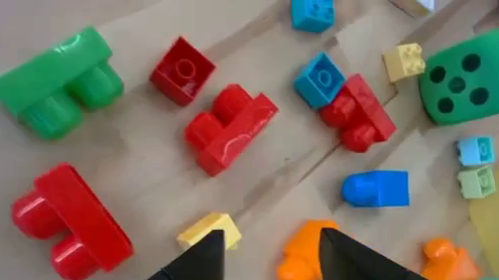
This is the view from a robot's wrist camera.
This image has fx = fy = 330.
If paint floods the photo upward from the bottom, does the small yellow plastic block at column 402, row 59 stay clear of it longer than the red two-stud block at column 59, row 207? yes
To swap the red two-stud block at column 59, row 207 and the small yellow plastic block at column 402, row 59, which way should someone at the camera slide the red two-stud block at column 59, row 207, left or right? right
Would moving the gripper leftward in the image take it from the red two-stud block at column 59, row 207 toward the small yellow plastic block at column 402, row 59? no
